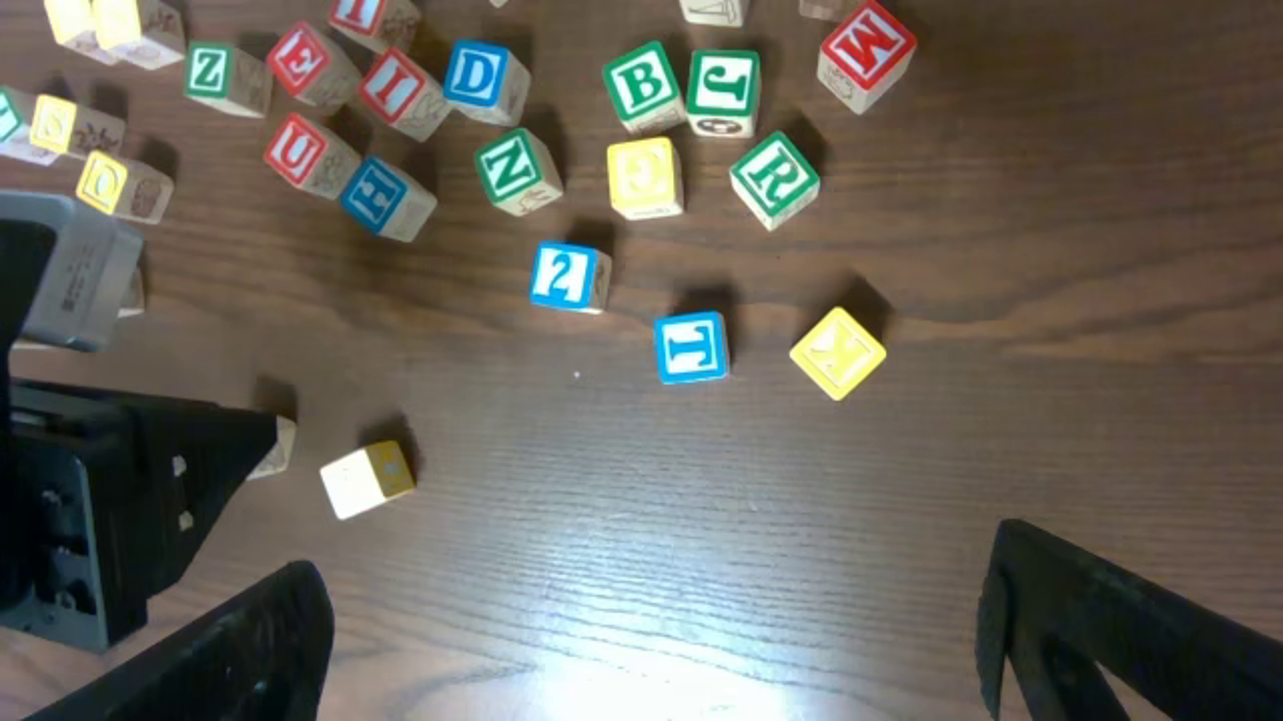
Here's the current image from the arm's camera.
Question: Is the wooden block near (514, 161) positioned on the right or on the left of the yellow cube near (838, 353), as seen in the image?
Answer: Left.

Question: To get to the yellow cube near (838, 353), does the wooden block near (514, 161) need to travel up or down in the frame?
Answer: Down.

Question: The yellow cube near (838, 353) wider than 2 cm? Write 1 for yes and 0 for no.
Answer: 1

